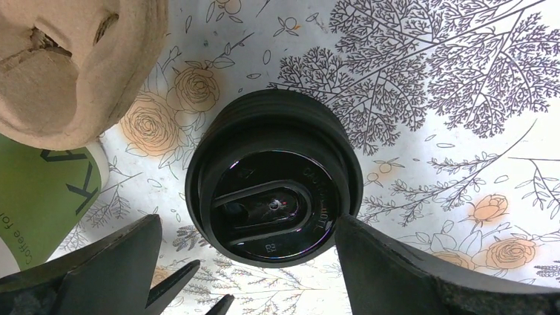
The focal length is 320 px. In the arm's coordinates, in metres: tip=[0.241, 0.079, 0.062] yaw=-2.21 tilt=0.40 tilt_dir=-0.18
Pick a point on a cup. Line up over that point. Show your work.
Cup: pixel (15, 192)
Where the gripper would land: (249, 213)
Gap right in the image ≈ -0.115 m
Gap up in the image ≈ 0.009 m
Image right, in the arm's axes = (cos(yaw), sin(yaw)) = (cos(-2.21), sin(-2.21)) = (-0.597, -0.803)
Image up, in the arm's axes = (-sin(yaw), cos(yaw)) = (0.803, -0.597)
Move = gap right × image right + gap up × image up = -0.115 × (-0.597, -0.803) + 0.009 × (0.803, -0.597) = (0.076, 0.087) m
Goal = tip + move = (0.241, 0.079) + (0.076, 0.087) = (0.317, 0.166) m
Distance to move = √(0.076² + 0.087²) = 0.116 m
Lined up already (within 0.02 m)? 0.116 ≥ 0.02, so no
